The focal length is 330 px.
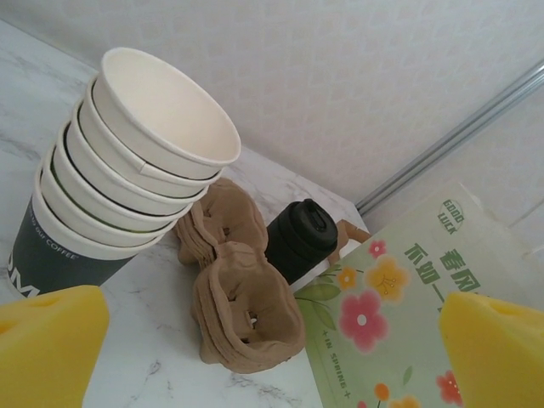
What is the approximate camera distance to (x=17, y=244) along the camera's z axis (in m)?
0.22

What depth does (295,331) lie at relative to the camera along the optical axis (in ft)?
1.08

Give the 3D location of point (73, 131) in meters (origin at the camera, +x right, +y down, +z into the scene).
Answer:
(-0.101, -0.036, 0.169)

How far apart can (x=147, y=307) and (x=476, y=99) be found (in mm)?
849

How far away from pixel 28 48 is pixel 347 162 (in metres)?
0.67

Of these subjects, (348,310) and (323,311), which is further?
(323,311)

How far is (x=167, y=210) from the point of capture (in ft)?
0.62

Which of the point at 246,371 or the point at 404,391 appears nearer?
the point at 246,371

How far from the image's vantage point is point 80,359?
8.4 cm

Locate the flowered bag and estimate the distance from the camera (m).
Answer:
(408, 314), 0.342 m

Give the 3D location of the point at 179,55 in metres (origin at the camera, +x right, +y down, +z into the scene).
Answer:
(-0.148, -0.238, 0.537)

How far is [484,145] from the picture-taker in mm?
823

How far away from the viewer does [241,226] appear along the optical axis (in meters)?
0.41

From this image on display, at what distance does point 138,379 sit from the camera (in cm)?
26.6

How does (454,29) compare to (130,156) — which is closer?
(130,156)

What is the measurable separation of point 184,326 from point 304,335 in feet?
0.39

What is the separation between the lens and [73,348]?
0.08 metres
